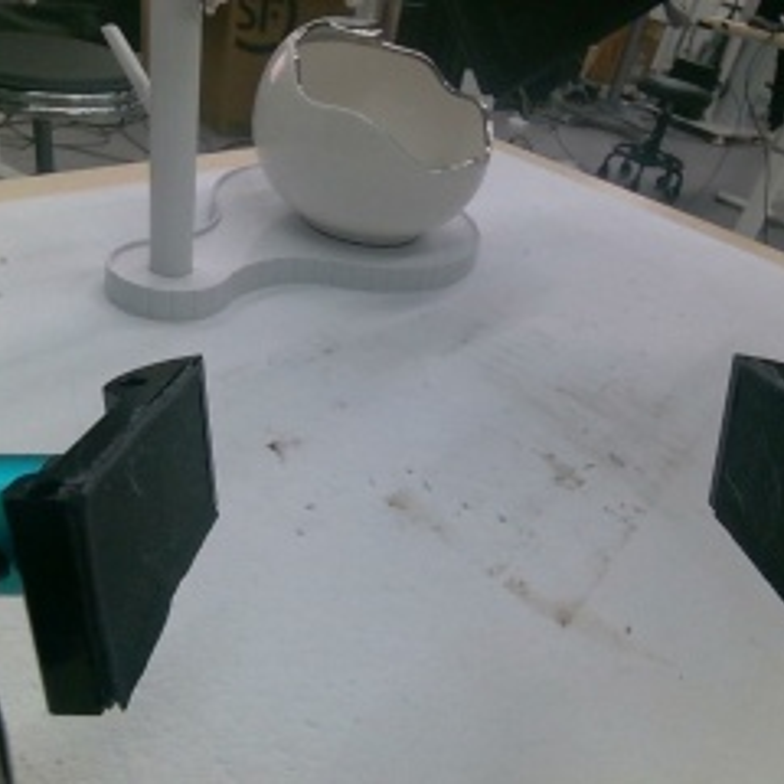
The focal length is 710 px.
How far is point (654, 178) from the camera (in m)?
3.131
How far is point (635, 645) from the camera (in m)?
0.223
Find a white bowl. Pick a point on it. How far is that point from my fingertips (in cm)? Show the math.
Where the fingertips would meet: pixel (466, 432), depth ≈ 11.2 cm
White bowl: pixel (374, 138), depth ≈ 34.5 cm
Ahead = object depth − fingertip depth = 34.5 − 11.2 = 23.3 cm
Right of the fingertips ≈ -2.3 cm
Down from the fingertips ≈ -12.9 cm
Total distance = √(ahead² + right² + down²) = √(23.3² + (-2.3)² + (-12.9)²) = 26.7 cm
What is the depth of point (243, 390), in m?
0.296
